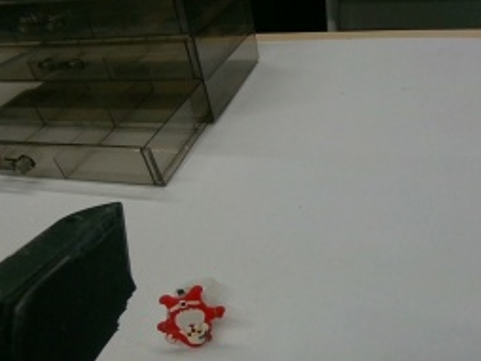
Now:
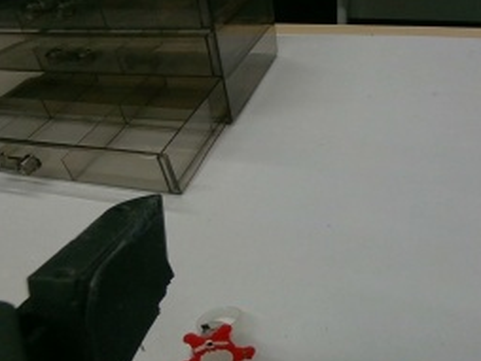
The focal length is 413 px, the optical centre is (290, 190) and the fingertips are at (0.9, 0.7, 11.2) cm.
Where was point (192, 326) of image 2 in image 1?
[168, 290]
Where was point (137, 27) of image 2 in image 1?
[122, 35]
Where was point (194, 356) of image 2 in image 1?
[169, 316]
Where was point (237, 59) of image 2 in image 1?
[217, 62]
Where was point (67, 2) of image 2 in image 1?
[57, 15]
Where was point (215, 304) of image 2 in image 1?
[192, 276]
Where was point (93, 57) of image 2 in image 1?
[83, 65]
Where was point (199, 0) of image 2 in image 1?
[178, 9]
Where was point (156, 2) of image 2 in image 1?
[139, 12]
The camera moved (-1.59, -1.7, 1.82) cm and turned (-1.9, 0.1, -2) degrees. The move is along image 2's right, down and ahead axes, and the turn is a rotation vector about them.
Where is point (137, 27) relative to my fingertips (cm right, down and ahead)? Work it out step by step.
In image 1: (122, 35)
Lens distortion: small
Without the rotation = (122, 35) rotated by (1.9, -0.1, 2) degrees = (125, 13)
Parallax in y = 13 − 27 = -14 px
Pixels from centre = 13 − 190 = -177 px
Depth = (focal length × move down − pixels from centre × move ahead) ÷ parallax = (413 × (-1.7) − (-177) × 1.82) ÷ (-14) = (-702.1 − (-322.14)) ÷ (-14) = -379.96 ÷ (-14) = 27.1 cm
Right of the camera ≈ -10.2 cm
Down from the camera ≈ -10.8 cm
Offset = (right, down, depth) − fingertips = (-10.2, -10.8, 27.1) − (0.9, 0.7, 11.2) = (-11.1, -11.5, 15.9) cm
Is that point where the fingertips would close? no
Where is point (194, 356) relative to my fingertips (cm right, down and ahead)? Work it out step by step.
In image 1: (169, 316)
Lens distortion: small
Without the rotation = (169, 316) rotated by (1.9, -0.1, 2) degrees = (165, 297)
Parallax in y = 297 − 356 = -59 px
Pixels from centre = 297 − 190 = 107 px
Depth = (focal length × move down − pixels from centre × move ahead) ÷ parallax = (413 × (-1.7) − 107 × 1.82) ÷ (-59) = (-702.1 − 194.74) ÷ (-59) = -896.84 ÷ (-59) = 15.2 cm
Right of the camera = (x − centre x) × depth ÷ focal length = (194 − 290) × 15.2 ÷ 413 = -3.5 cm
Down from the camera = (y − centre y) × depth ÷ focal length = (356 − 190) × 15.2 ÷ 413 = 6.1 cm
Offset = (right, down, depth) − fingertips = (-3.5, 6.1, 15.2) − (0.9, 0.7, 11.2) = (-4.4, 5.4, 4.0) cm
Is that point where the fingertips would close? no
